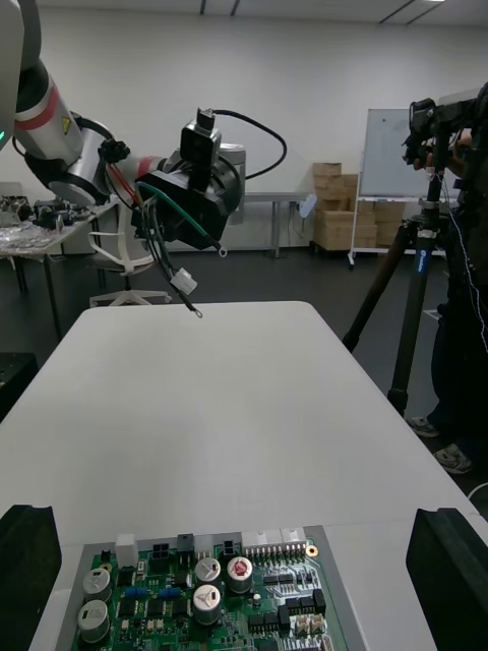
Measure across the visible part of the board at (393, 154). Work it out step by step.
True size ≈ 94.0 cm
Opposite edges: (393, 109), (393, 197)
Size in pixels = 197 - 109 = 88 px
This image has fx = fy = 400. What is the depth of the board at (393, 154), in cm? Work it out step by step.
Depth = focal length · true size / size in pixels = 400 · 94.0 / 88 = 427.3 cm
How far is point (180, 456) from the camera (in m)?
0.62
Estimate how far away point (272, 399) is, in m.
0.77
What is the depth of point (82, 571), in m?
0.29
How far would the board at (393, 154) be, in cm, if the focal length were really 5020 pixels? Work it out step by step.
Depth = focal length · true size / size in pixels = 5020 · 94.0 / 88 = 5362.3 cm
